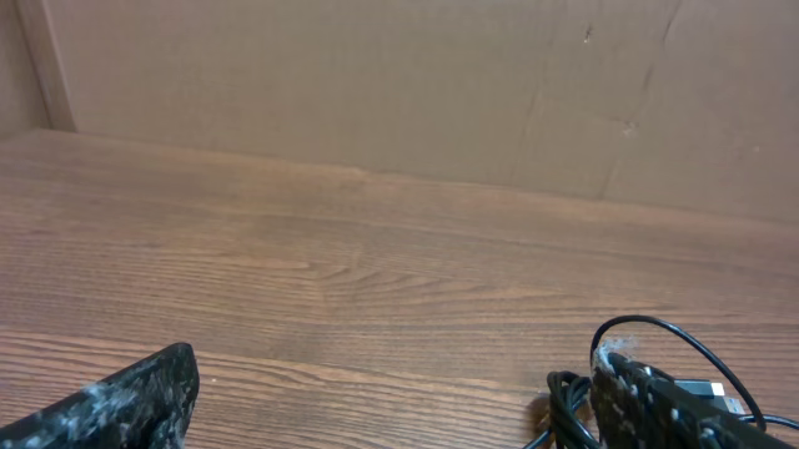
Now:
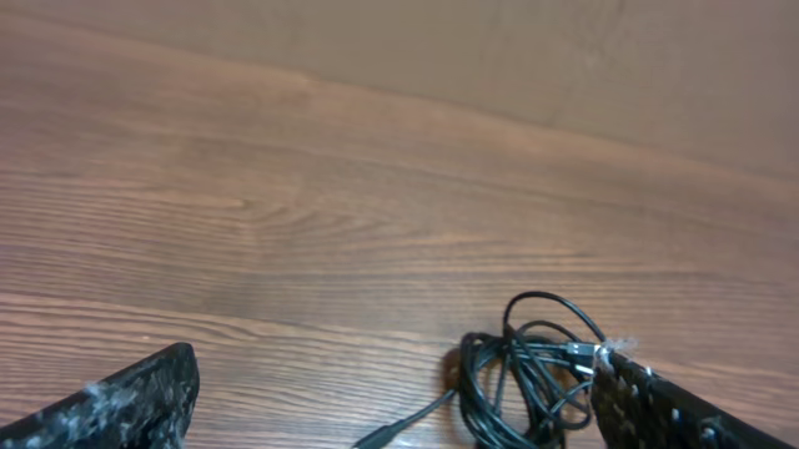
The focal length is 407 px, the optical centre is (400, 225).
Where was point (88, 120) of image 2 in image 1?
[176, 206]
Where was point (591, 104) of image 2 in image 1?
[636, 173]
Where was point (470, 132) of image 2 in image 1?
[520, 206]
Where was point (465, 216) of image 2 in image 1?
[527, 273]
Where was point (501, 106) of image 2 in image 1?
[546, 183]
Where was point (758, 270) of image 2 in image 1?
out of view
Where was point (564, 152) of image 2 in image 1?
[619, 218]
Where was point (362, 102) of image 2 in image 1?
[414, 186]
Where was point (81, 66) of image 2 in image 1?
[175, 170]
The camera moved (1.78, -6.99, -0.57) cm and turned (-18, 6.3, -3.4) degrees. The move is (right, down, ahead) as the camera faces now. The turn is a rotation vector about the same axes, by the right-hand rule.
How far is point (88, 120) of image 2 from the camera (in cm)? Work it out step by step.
In image 1: (176, 206)
Lens distortion: small
With the camera's turn undone = (176, 206) rotated by (18, -6.3, 3.4) degrees = (99, 47)
Disparity in y = 47 - 120 = -73 px
Pixels from centre = 47 - 225 = -178 px
Depth = (focal length × move down - pixels from centre × move ahead) / disparity = (407 × (-6.99) - (-178) × (-0.57)) / (-73) = (-2844.93 - 101.46) / (-73) = -2946.39 / (-73) = 40.4 cm
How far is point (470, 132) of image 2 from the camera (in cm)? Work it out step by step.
In image 1: (520, 206)
Lens distortion: small
With the camera's turn undone = (520, 206) rotated by (18, -6.3, 3.4) degrees = (483, 80)
Disparity in y = 80 - 132 = -52 px
Pixels from centre = 80 - 225 = -145 px
Depth = (focal length × move down - pixels from centre × move ahead) / disparity = (407 × (-6.99) - (-145) × (-0.57)) / (-52) = (-2844.93 - 82.65) / (-52) = -2927.58 / (-52) = 56.3 cm
